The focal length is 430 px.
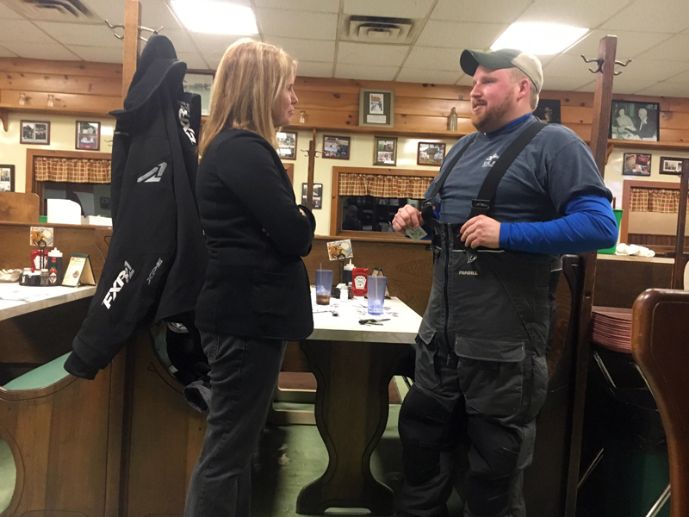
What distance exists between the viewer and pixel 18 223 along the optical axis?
2.22m

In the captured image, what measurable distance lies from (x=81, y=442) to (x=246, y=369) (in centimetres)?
83

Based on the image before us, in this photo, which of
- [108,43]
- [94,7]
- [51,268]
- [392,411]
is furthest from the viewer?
[108,43]

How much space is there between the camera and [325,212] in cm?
514

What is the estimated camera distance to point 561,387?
4.87 feet

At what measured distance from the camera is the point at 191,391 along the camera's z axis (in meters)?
1.36

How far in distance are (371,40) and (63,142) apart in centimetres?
366

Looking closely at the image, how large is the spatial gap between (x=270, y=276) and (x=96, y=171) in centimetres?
479

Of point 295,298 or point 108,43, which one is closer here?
point 295,298

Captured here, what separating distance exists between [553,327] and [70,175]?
534 cm

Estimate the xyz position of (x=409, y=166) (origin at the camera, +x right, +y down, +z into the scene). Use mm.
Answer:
(773, -1090, 5074)

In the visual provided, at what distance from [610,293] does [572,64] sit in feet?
10.6

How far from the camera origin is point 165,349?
167 cm

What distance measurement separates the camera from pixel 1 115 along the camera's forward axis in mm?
4727

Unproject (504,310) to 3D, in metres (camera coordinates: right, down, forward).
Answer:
(0.41, 0.13, 1.10)

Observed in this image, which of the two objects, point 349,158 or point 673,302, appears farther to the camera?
point 349,158

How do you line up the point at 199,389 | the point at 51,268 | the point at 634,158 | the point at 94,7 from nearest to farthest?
the point at 199,389, the point at 51,268, the point at 94,7, the point at 634,158

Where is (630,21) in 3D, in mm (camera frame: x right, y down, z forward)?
(2249, -1864, 3354)

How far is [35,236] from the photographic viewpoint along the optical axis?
216 cm

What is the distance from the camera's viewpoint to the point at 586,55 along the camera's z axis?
408cm

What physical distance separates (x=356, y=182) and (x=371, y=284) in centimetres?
346

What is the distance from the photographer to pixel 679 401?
574 mm
